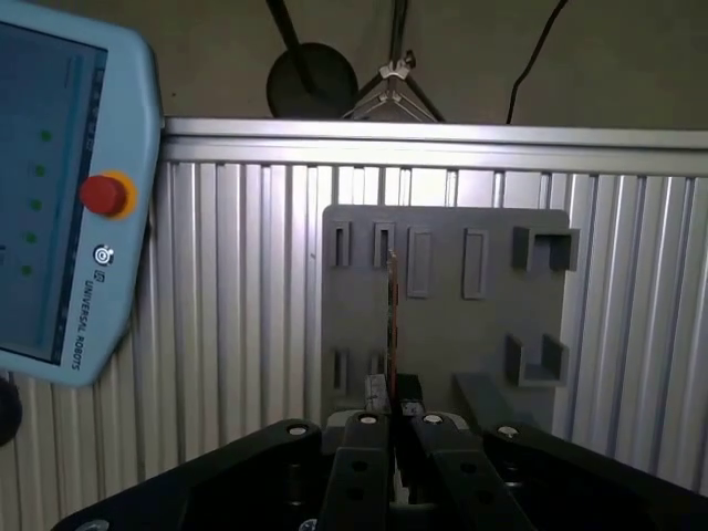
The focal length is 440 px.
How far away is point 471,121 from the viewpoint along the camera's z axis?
3.929 ft

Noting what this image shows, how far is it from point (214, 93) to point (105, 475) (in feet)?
3.503

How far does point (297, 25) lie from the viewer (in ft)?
3.823

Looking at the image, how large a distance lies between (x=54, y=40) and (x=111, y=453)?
356mm

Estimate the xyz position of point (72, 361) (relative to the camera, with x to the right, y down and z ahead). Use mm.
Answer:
(-237, 76, 363)

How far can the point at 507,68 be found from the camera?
46.01 inches

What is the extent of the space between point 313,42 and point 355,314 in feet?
3.350

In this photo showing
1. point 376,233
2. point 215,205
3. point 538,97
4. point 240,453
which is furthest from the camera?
point 538,97

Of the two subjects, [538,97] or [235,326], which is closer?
[235,326]

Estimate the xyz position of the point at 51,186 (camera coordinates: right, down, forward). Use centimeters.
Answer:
(-24.2, -6.7, 34.5)

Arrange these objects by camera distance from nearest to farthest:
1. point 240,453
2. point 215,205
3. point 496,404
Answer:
point 240,453 < point 496,404 < point 215,205

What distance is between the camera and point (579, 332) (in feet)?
1.260

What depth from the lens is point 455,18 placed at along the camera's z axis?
1.154 metres

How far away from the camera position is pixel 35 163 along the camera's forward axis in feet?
1.125

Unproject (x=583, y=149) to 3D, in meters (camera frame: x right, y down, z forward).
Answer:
(0.191, -0.100, 0.362)

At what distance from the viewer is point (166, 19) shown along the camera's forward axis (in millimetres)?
1201

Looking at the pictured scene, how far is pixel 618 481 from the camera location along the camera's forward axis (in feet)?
0.295

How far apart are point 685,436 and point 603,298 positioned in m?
0.149

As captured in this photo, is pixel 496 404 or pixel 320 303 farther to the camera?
pixel 320 303

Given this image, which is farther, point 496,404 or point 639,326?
point 639,326

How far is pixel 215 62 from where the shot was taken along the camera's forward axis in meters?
1.206

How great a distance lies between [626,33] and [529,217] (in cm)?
113.7
